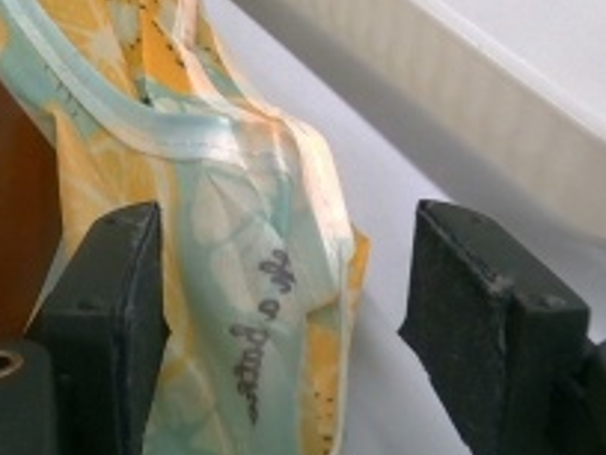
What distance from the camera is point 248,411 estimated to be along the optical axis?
0.093 meters

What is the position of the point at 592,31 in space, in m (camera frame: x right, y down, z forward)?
(0.077, -0.052, 0.179)

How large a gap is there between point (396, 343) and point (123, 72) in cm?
8.1

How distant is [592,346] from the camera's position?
74 millimetres

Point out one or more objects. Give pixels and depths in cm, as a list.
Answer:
- white tray (545, 43): 17.9 cm

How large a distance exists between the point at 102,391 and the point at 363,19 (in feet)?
0.421

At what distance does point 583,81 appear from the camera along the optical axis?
0.560 ft

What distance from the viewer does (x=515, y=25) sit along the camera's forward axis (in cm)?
18.4

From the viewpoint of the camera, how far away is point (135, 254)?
8.1 cm

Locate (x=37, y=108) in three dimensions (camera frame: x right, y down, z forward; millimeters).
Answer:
(-48, -22, 114)

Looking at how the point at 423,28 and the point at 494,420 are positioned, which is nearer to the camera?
the point at 494,420

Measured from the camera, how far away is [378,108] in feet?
0.589

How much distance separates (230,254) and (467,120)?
0.081m

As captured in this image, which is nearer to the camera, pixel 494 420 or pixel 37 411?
pixel 37 411

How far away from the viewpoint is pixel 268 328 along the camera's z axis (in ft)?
0.308

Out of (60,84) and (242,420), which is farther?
(60,84)

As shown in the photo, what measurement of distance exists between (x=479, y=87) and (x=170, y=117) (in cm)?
7.7

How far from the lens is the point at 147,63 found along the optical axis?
11.6 centimetres
